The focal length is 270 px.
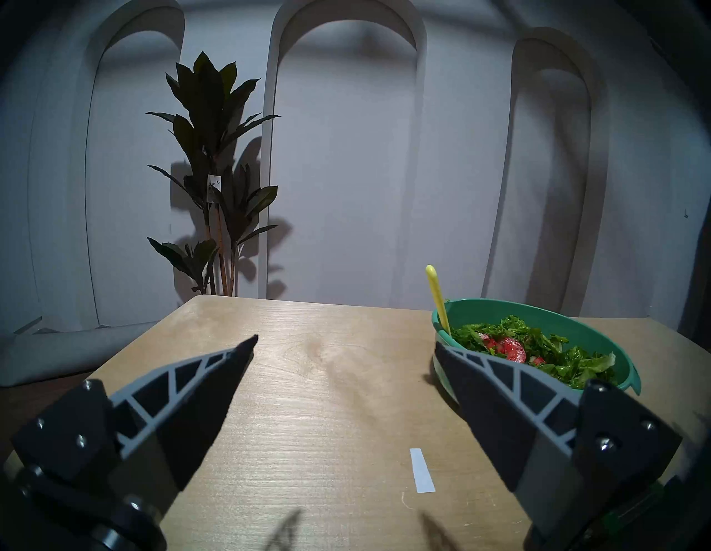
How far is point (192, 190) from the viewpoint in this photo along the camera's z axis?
1214 mm

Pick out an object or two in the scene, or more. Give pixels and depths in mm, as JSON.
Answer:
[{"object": "bowl", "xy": [611, 346], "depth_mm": 269}]

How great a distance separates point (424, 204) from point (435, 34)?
0.91 m

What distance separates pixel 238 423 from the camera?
0.24 metres

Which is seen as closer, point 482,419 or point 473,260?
point 482,419

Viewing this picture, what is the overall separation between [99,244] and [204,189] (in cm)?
111.8

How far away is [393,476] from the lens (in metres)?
0.20

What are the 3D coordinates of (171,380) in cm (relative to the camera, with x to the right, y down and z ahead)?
(-5.3, 3.2, 7.4)

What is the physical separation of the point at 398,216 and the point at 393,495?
1530 millimetres

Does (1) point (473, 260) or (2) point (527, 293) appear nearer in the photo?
(1) point (473, 260)

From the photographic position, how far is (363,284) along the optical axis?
1.71 meters

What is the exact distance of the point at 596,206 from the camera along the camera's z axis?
1.51 meters

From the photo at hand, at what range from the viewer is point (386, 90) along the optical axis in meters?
1.44

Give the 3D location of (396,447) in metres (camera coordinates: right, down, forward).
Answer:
(0.043, 0.157, 0.230)

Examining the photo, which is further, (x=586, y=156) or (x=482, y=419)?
(x=586, y=156)

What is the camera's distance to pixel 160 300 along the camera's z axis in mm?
1678

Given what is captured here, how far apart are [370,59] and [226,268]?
4.671 ft

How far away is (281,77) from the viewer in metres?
1.41
